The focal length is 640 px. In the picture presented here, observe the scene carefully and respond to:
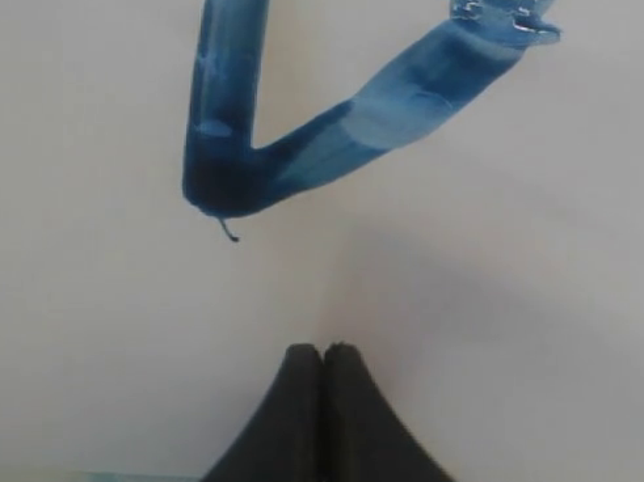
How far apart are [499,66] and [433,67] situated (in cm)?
1.8

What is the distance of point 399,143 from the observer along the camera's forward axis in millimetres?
162

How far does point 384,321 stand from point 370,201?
30 millimetres

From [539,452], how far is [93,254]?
0.352 feet

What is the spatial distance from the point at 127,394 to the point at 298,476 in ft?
0.240

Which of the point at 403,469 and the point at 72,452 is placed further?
the point at 72,452

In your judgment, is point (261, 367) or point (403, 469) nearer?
point (403, 469)

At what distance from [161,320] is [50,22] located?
0.084 meters

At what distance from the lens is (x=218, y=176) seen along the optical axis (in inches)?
6.10

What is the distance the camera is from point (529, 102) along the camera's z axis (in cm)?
16.9

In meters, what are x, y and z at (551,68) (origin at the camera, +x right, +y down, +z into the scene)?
(0.061, -0.046, 0.173)

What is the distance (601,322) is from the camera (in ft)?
0.500

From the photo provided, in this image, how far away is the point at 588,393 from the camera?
14.7cm

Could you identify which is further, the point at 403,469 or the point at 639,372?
the point at 639,372

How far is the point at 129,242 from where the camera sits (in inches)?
5.84

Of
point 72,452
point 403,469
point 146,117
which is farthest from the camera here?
point 146,117

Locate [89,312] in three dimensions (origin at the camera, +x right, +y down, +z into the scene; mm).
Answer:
(-51, 16, 143)

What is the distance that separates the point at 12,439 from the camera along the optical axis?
13.4cm

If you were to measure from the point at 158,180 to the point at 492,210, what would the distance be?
81 mm

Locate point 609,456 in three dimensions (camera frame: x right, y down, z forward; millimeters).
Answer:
(62, 46, 143)

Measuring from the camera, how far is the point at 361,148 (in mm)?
160

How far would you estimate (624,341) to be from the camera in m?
0.151

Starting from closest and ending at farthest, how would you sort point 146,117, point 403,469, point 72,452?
point 403,469
point 72,452
point 146,117
